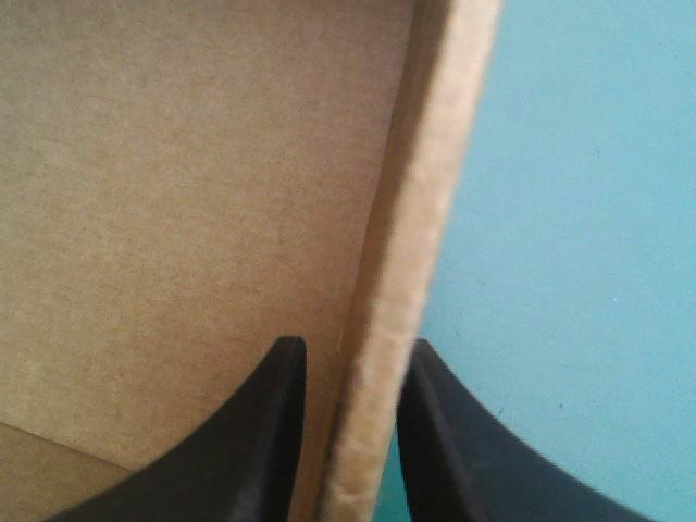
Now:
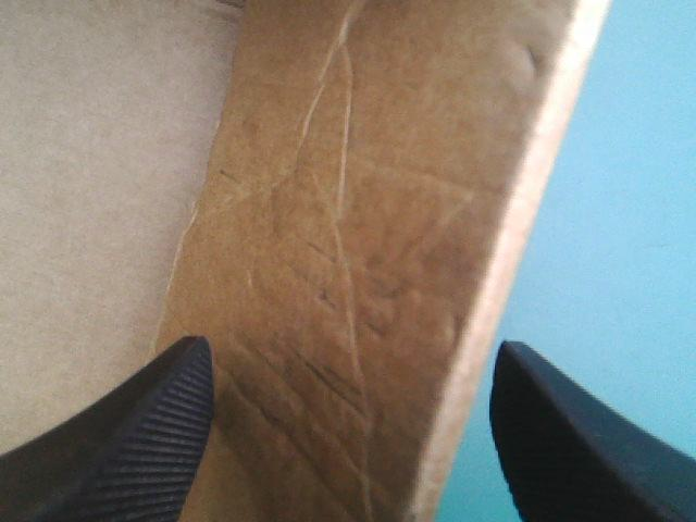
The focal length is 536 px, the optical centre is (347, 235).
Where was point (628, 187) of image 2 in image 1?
[539, 214]
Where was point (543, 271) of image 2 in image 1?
[502, 254]
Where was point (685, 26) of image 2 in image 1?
[557, 142]
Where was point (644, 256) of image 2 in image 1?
[552, 246]
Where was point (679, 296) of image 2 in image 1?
[573, 266]
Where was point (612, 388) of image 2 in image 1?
[545, 315]
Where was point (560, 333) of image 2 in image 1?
[514, 286]
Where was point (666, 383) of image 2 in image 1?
[573, 312]
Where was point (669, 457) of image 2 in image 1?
on the gripper
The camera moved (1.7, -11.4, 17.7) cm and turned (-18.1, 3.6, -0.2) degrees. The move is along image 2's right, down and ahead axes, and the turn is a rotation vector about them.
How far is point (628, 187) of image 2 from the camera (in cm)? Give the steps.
Same point in image 1: (539, 214)
Lens distortion: small
Corrected for the turn = (539, 214) rotated by (18.1, -3.6, 0.2) degrees = (513, 39)
Shift in y = 39 − 187 = -148 px
Pixels from centre = 39 − 235 = -196 px
Depth = (focal length × move down − pixels from centre × move ahead) / shift = (536 × (-11.4) − (-196) × 17.7) / (-148) = (-6110.4 − (-3469.2)) / (-148) = -2641.2 / (-148) = 17.8 cm
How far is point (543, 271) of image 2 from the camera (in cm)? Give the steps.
Same point in image 1: (502, 254)
Lens distortion: small
Corrected for the turn = (502, 254) rotated by (18.1, -3.6, 0.2) degrees = (471, 82)
Shift in y = 82 − 271 = -189 px
Pixels from centre = 82 − 235 = -153 px
Depth = (focal length × move down − pixels from centre × move ahead) / shift = (536 × (-11.4) − (-153) × 17.7) / (-189) = (-6110.4 − (-2708.1)) / (-189) = -3402.3 / (-189) = 18.0 cm
